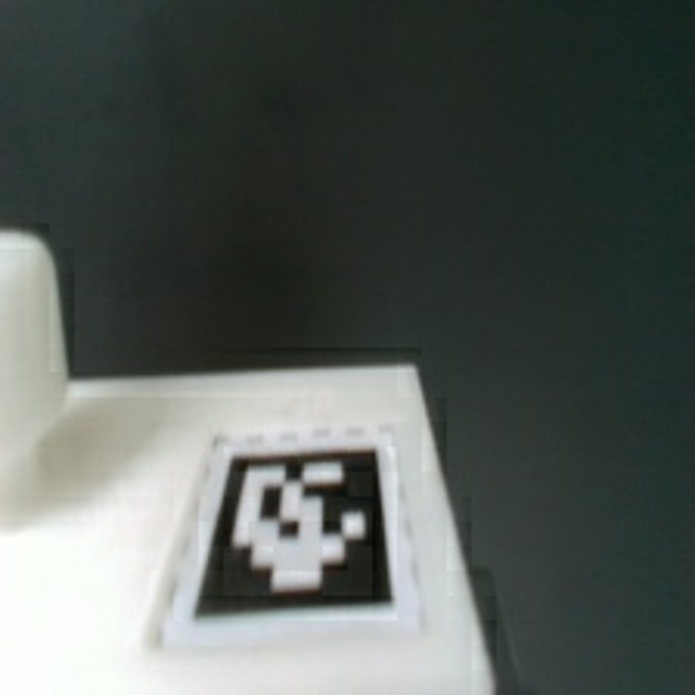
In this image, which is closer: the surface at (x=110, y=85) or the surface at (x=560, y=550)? The surface at (x=110, y=85), it seems.
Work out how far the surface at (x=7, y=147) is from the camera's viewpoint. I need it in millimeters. Roughly 140 mm from the viewpoint.
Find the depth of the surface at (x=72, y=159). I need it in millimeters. I'd estimate 142 mm.
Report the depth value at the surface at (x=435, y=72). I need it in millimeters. Maybe 145 mm.
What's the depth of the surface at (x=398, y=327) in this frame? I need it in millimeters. Depth: 156 mm.
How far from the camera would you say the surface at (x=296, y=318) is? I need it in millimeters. I'd say 153 mm.
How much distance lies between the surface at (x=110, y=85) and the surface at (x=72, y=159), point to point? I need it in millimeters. Looks like 17 mm.
